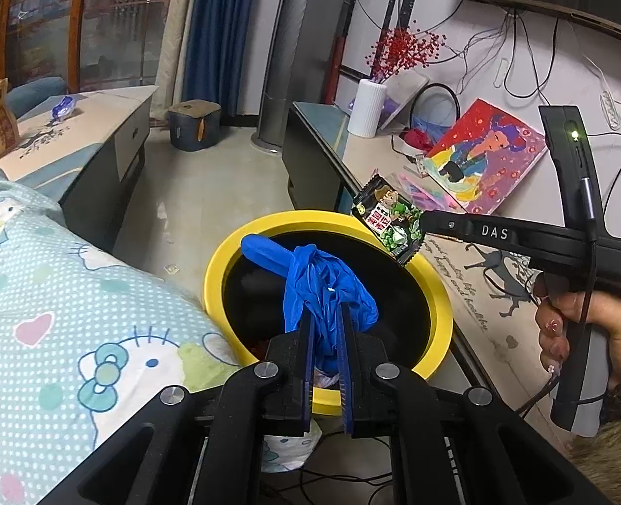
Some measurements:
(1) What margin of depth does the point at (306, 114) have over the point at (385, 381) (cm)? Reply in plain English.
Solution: Just about 100.0 cm.
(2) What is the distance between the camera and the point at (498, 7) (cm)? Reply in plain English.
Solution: It's 53.8 cm away.
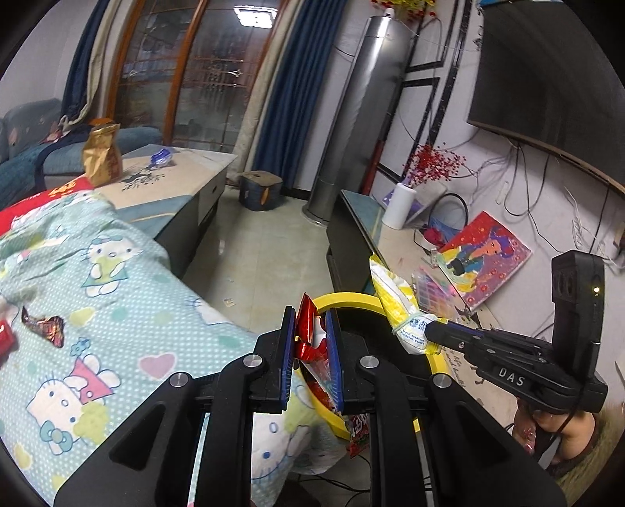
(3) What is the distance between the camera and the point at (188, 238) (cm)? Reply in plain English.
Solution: It's 94.5 cm away.
